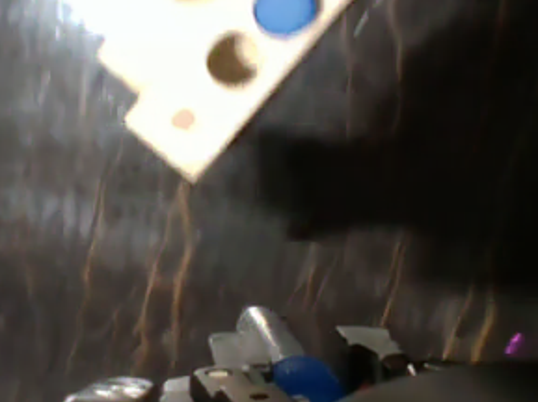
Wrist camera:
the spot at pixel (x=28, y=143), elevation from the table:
0 mm
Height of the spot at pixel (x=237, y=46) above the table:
82 mm
